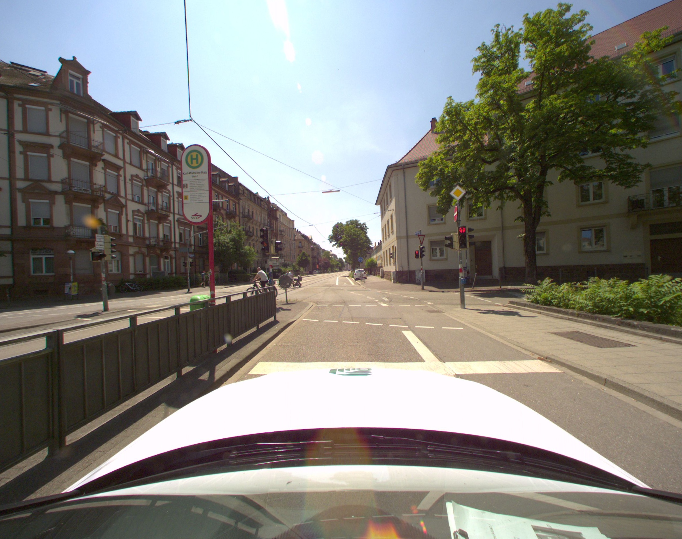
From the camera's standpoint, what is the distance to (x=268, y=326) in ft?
21.8

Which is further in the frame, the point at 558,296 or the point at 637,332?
the point at 558,296

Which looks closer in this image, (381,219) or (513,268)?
(513,268)

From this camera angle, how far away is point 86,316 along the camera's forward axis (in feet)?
33.2

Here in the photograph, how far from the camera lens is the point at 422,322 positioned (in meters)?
7.41

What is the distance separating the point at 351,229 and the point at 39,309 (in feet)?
145

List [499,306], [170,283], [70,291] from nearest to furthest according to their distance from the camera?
1. [499,306]
2. [70,291]
3. [170,283]

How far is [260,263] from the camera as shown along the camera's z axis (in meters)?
62.3

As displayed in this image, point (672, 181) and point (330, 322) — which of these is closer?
point (330, 322)

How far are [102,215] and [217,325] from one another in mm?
27414

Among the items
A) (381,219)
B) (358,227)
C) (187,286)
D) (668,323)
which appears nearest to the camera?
(668,323)

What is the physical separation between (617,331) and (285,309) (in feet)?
30.4

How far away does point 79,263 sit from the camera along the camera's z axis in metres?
22.2

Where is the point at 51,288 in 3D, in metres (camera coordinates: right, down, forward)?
(-22.57, 1.47, 20.91)

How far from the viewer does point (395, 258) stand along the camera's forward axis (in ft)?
76.8

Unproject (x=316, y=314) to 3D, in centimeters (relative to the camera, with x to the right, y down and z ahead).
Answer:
(-86, 156, 919)

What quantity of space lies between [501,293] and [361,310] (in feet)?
27.1

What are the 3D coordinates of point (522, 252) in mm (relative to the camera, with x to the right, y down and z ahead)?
(13329, -1236, 18791)

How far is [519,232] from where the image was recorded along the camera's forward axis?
1885 centimetres

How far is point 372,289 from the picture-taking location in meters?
20.3

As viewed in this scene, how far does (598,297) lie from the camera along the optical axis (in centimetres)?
637

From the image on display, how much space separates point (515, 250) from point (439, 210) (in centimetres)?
783

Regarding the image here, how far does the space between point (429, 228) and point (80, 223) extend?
2927cm
